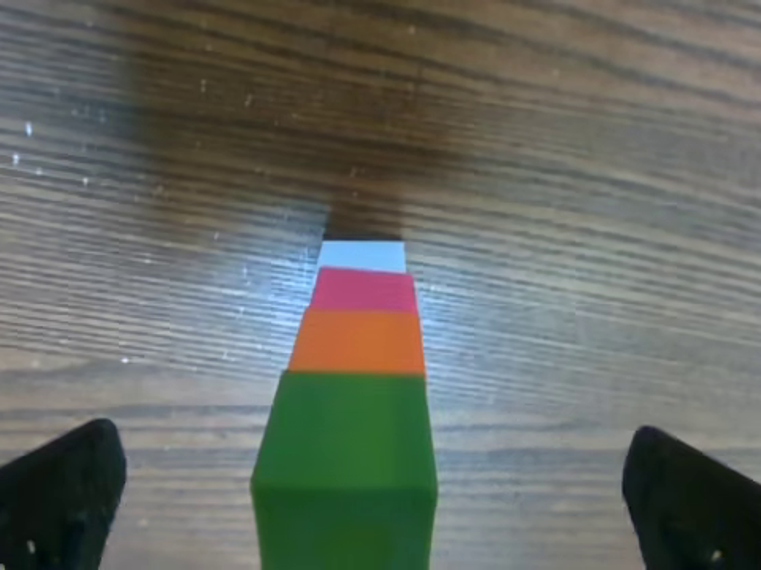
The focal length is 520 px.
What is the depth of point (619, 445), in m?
0.20
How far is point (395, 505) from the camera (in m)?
0.07
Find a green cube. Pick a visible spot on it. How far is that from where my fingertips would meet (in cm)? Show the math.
Where the fingertips would meet: pixel (372, 449), depth ≈ 9.9 cm
Green cube: pixel (346, 461), depth ≈ 7.5 cm
Forward = object depth − fingertip depth = 7.5 − 9.9 = -2.4 cm
Right of the fingertips ≈ -0.4 cm
Down from the fingertips ≈ -0.6 cm
Total distance = √(forward² + right² + down²) = √((-2.4)² + (-0.4)² + (-0.6)²) = 2.5 cm
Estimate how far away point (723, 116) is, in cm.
14.8
